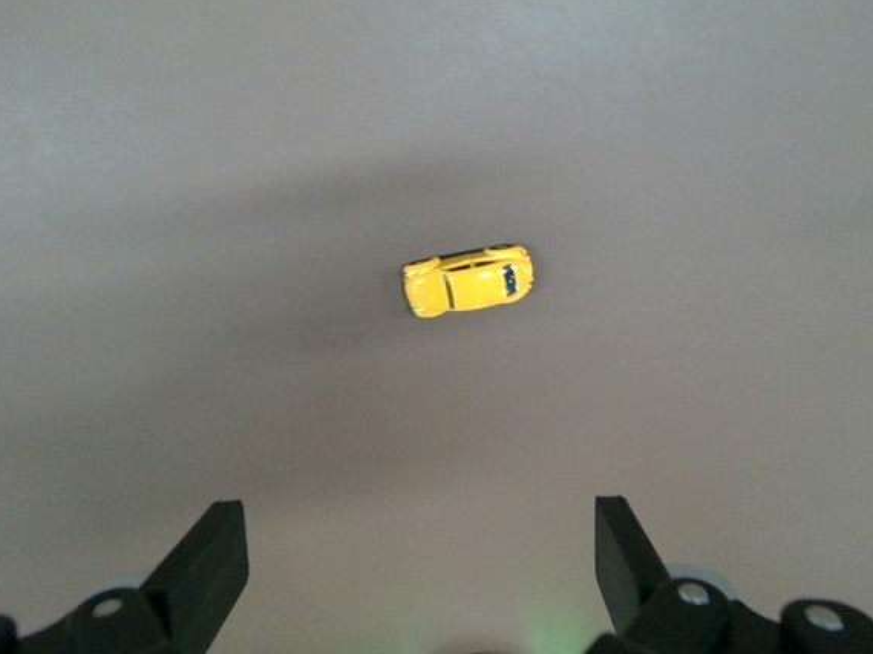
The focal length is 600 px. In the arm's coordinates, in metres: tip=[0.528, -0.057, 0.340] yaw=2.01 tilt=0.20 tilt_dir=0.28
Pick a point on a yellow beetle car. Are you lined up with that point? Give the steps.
Yellow beetle car: at (483, 277)
Going straight down, the gripper lands at: (457, 232)
Offset right in the picture: about 0.021 m
Offset up in the picture: about -0.031 m
Picture right, in the arm's axes = (cos(yaw), sin(yaw)) = (cos(2.01), sin(2.01)) = (-0.425, 0.905)
Picture up, in the arm's axes = (-sin(yaw), cos(yaw)) = (-0.905, -0.425)
Move = offset right * picture right + offset up * picture up = 0.021 * (-0.425, 0.905) + (-0.031) * (-0.905, -0.425) = (0.019, 0.032) m
Goal = tip + move = (0.528, -0.057) + (0.019, 0.032) = (0.547, -0.025) m
Distance to move = sqrt(0.019^2 + 0.032^2) = 0.037 m
Lined up (within 0.02 m)? 0.037 >= 0.02, so no
